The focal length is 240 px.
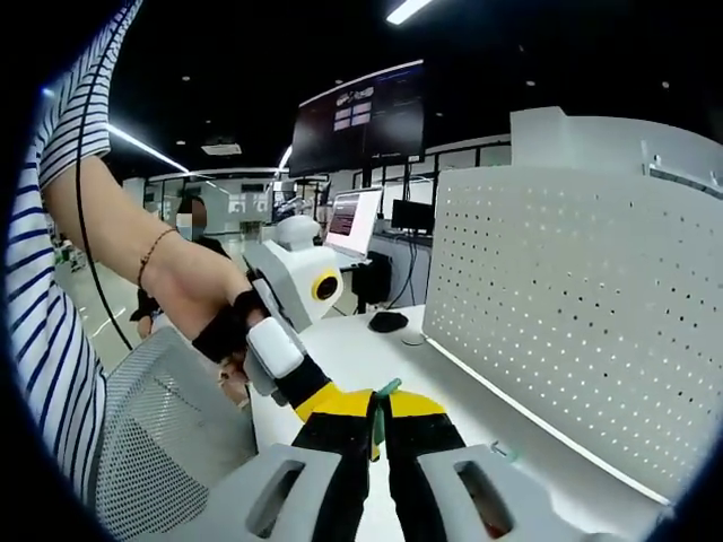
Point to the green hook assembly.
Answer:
(385, 392)

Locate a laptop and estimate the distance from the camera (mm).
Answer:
[353,219], 840 mm

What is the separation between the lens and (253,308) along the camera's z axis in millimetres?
140

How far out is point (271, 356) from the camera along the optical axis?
0.395ft

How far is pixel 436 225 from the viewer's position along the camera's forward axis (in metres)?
0.48

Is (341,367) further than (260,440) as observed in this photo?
Yes

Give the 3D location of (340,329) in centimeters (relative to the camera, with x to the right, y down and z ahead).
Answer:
(-8.4, 12.4, 55.9)

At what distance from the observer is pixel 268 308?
0.14 m

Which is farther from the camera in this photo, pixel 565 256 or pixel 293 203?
pixel 293 203

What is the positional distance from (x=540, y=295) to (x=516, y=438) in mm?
212

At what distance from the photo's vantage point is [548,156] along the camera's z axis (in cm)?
195.6

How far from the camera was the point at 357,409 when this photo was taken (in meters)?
0.08

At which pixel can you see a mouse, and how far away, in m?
[388,322], 0.589 m

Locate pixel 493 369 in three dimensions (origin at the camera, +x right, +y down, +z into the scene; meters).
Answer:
(0.202, 0.160, 0.355)

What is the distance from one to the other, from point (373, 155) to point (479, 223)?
0.42m

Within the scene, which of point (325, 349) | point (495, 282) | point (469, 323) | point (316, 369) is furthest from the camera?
point (325, 349)

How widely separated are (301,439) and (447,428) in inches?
1.91

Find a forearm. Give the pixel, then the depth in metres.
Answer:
(170, 265), 0.146 metres

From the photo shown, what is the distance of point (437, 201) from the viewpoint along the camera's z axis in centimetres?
46.8

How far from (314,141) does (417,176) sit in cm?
447.9

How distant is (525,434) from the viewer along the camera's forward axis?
9.57 inches
